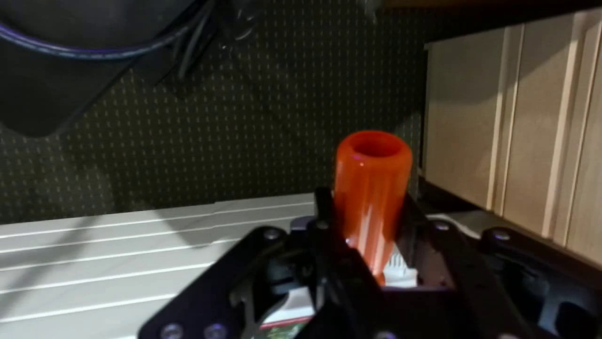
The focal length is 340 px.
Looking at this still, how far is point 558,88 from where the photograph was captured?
60.6cm

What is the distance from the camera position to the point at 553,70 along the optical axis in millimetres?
611

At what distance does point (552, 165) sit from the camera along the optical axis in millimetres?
631

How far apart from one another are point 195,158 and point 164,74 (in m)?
0.24

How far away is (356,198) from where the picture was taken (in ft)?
0.45

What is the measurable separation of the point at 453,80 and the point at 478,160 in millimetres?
225

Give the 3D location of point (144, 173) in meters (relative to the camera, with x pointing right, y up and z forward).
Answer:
(-0.445, -0.005, 0.978)

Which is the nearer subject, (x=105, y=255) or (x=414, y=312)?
(x=414, y=312)

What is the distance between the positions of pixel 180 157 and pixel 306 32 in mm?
507

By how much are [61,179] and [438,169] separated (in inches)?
41.53

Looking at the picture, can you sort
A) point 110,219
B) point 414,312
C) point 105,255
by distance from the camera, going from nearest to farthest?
point 414,312
point 105,255
point 110,219

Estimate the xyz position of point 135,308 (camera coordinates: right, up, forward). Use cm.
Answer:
(-22.7, -18.8, 47.3)

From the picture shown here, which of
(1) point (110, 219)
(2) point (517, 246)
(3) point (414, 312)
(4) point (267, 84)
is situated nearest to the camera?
(3) point (414, 312)

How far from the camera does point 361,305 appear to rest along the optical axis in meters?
0.08

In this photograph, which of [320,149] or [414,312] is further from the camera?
[320,149]

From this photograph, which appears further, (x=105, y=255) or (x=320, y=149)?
(x=320, y=149)

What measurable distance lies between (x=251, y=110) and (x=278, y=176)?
8.55 inches

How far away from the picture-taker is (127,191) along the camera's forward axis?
0.98 metres

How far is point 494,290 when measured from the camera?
0.284ft

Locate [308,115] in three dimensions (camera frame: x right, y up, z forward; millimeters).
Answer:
(20, 168, 1041)

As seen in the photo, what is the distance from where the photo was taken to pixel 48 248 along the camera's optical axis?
68.4 cm

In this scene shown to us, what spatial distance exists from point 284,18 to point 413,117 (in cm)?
49.2

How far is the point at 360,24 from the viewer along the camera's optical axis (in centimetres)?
99.5
